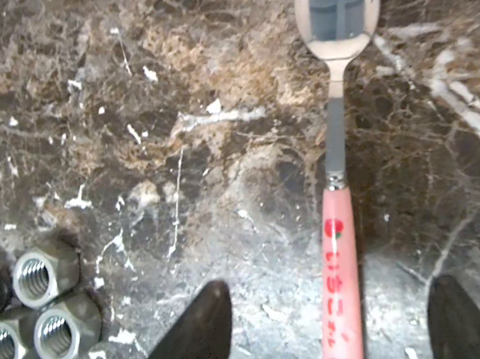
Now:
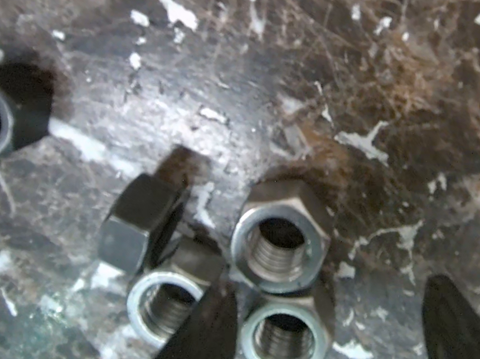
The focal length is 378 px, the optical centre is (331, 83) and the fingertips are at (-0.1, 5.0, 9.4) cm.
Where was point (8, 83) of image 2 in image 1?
out of view
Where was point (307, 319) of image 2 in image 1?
[65, 317]
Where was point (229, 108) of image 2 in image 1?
[15, 219]
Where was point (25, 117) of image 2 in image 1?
out of view
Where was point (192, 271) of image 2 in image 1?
[6, 318]
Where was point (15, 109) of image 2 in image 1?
out of view
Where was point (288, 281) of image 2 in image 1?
[48, 296]
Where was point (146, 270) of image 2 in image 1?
out of view
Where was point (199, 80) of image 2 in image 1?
out of view
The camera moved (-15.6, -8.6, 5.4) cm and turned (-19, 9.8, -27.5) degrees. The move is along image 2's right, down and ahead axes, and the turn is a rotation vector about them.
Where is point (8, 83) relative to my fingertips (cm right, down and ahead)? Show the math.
In image 1: out of view, so can't triangulate
Depth ≈ 9.3 cm
Right of the camera = (x − centre x) × depth / focal length = (8 − 331) × 9.3 / 378 = -7.9 cm
Down from the camera = (y − centre y) × depth / focal length = (83 − 83) × 9.3 / 378 = 0.0 cm
From the fingertips = (right, down, depth) − fingertips = (-7.9, 0.0, 9.3) − (-0.1, 5.0, 9.4) = (-7.8, -5.0, -0.1) cm
If I closed now, would that point be between the fingertips? no
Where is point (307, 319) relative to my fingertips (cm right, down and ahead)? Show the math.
In image 1: (65, 317)
Lens distortion: small
With the camera's turn undone = (65, 317) rotated by (19, -9.8, 27.5) degrees = (-72, 29)
Parallax in x = -72 − 307 = -379 px
Pixels from centre = -72 − 331 = -403 px
Depth = (focal length × move right − pixels from centre × move ahead) / parallax = (378 × (-15.6) − (-403) × 5.4) / (-379) = (-5896.8 − (-2176.2)) / (-379) = -3720.6 / (-379) = 9.8 cm
Right of the camera ≈ -0.6 cm
Down from the camera ≈ 5.8 cm
From the fingertips = (right, down, depth) − fingertips = (-0.6, 5.8, 9.8) − (-0.1, 5.0, 9.4) = (-0.5, 0.8, 0.4) cm
If I closed now, would that point be between the fingertips? yes
